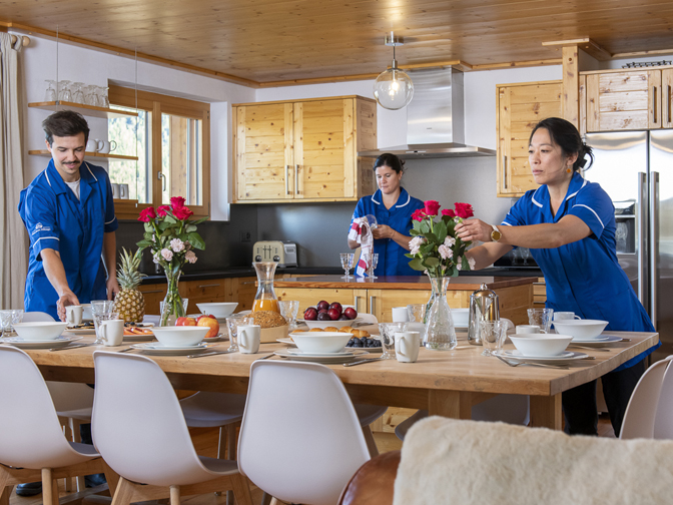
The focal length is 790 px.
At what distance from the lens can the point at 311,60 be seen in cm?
611

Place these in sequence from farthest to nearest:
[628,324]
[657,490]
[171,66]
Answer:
[171,66], [628,324], [657,490]

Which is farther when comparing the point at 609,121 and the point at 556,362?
the point at 609,121

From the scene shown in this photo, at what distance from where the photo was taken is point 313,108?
6.58 m

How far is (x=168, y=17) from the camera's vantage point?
4.80 meters

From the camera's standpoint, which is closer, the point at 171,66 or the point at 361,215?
the point at 361,215

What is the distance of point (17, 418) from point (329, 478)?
977 millimetres

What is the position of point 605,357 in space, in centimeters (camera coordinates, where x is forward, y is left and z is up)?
(201, -68, -27)

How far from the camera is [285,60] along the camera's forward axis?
6106 millimetres

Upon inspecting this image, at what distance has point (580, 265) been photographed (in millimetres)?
2713

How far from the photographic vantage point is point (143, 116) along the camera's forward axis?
20.2 feet

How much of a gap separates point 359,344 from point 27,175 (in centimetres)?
338

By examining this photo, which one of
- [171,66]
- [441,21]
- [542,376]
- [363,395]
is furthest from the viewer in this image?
[171,66]

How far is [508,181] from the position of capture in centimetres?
603

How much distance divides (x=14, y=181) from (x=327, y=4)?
215 centimetres

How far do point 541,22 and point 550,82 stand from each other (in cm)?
99

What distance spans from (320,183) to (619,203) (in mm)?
2488

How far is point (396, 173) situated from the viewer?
4.84 meters

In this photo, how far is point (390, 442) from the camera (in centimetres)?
424

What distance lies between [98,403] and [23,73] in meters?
3.43

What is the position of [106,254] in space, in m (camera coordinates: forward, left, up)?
(3.80, 1.12, -0.01)

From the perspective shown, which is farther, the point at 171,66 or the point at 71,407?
the point at 171,66

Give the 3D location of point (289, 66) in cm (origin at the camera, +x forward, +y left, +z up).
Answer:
(634, 38, 150)
